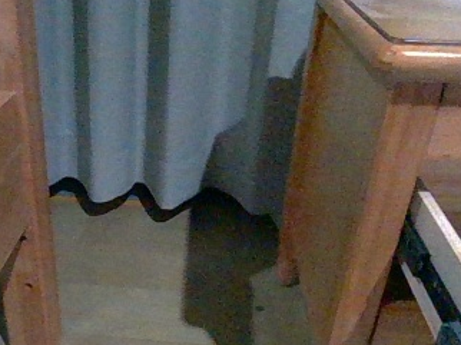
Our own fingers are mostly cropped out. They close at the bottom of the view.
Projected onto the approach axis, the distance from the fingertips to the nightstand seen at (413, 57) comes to 316mm.
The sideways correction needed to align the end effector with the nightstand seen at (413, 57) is 170mm right.
